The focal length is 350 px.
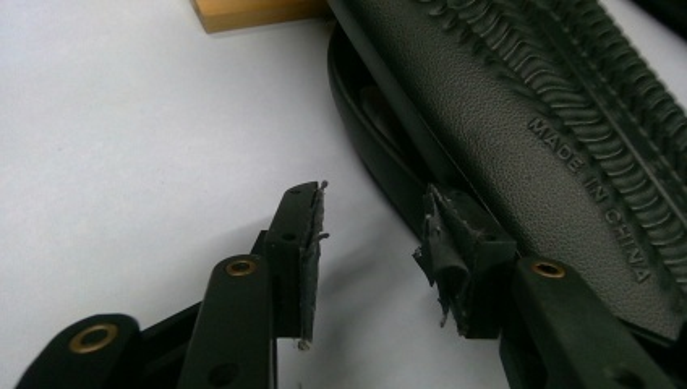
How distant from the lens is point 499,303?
0.252 ft

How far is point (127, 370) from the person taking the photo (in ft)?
0.175

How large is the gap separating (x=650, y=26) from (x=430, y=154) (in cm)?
28.4

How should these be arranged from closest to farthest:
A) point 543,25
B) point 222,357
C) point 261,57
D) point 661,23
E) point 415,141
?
point 222,357 < point 415,141 < point 543,25 < point 261,57 < point 661,23

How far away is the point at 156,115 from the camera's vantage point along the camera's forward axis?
14.3cm

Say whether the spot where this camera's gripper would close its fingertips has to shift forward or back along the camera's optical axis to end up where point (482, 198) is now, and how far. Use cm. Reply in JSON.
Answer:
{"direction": "back", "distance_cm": 2.0}

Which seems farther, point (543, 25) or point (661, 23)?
point (661, 23)

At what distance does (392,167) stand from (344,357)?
63mm

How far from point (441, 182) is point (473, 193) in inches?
0.40

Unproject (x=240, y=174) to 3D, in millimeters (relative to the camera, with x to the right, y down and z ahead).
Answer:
(-39, -8, 137)

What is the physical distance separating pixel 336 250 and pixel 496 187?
0.062 metres

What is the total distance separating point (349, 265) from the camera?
0.128 metres

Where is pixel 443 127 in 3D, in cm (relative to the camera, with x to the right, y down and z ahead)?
(2.7, -1.8, 9.4)

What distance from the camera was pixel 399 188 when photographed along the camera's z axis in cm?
11.7

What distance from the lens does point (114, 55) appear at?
0.512 feet

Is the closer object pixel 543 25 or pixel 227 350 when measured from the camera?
pixel 227 350

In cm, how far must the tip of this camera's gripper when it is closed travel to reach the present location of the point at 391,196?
2.4

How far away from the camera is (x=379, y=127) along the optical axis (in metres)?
0.129

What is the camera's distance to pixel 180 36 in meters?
0.169

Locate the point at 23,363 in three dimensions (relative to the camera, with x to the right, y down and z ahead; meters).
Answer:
(-0.087, 0.047, 0.096)

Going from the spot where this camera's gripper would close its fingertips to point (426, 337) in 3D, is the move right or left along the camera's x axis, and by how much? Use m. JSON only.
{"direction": "right", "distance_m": 0.019}

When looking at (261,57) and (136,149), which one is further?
(261,57)

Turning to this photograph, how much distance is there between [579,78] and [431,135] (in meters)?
0.067

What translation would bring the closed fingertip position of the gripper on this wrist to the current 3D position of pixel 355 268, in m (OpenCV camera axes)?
(-0.006, 0.021, 0.016)

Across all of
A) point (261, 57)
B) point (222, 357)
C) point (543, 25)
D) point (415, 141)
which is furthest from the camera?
point (261, 57)

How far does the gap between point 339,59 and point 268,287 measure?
10.5cm

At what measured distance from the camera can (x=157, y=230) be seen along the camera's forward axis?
0.394 ft
